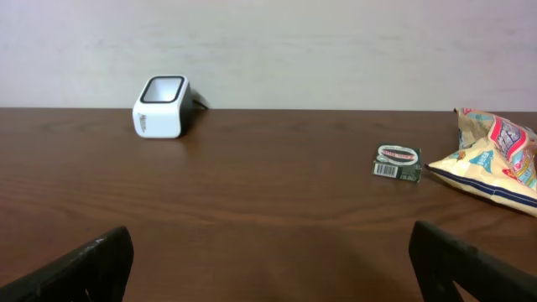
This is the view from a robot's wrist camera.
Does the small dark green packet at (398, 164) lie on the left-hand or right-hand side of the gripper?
right
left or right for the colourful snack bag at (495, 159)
right
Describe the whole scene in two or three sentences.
A brown wooden table stands against a plain pale wall. On it are a white block-shaped object with a dark top panel, a small dark green packet with a barcode, and a colourful bag at the right edge. Two black gripper fingers show at the bottom of the view.
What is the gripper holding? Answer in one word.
Nothing
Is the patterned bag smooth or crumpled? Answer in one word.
Crumpled
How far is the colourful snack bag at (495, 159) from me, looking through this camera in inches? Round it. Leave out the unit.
14
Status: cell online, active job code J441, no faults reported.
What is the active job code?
J441
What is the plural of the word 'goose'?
Geese
